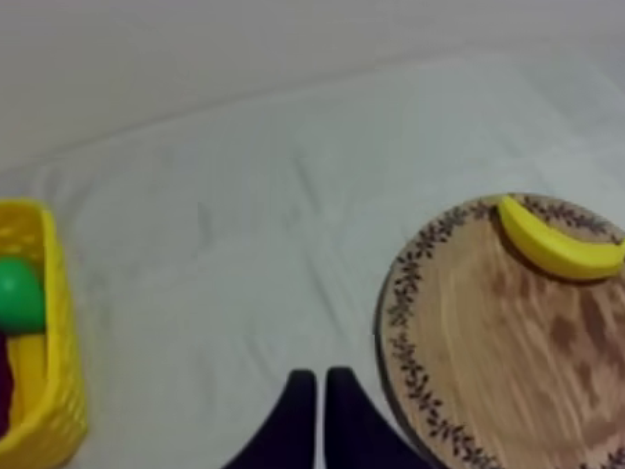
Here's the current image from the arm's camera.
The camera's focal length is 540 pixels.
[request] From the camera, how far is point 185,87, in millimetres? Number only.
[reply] 588
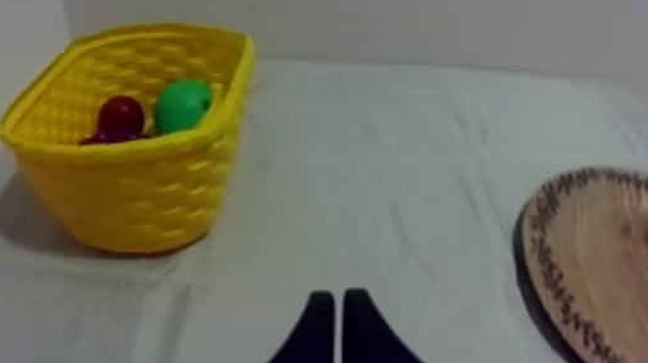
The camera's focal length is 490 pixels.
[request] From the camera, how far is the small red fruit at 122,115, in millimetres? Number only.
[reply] 432
